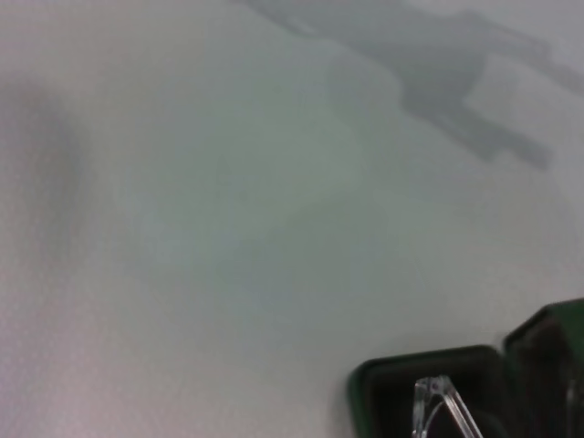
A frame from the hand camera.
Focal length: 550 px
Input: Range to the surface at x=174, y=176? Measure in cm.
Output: 25.5 centimetres
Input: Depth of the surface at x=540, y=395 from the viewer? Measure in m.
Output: 0.203 metres
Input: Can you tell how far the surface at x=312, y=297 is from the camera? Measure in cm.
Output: 24.4 centimetres
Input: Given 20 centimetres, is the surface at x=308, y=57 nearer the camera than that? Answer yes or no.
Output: no
